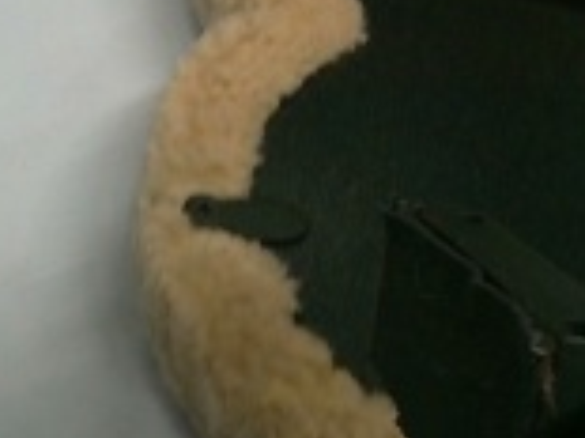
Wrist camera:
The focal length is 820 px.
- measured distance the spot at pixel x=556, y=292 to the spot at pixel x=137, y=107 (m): 0.121
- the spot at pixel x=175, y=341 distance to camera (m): 0.132
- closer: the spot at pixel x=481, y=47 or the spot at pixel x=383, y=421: spot at pixel x=383, y=421
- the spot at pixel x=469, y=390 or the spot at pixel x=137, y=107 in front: spot at pixel x=469, y=390
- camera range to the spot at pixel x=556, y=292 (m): 0.086
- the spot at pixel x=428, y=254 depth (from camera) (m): 0.097
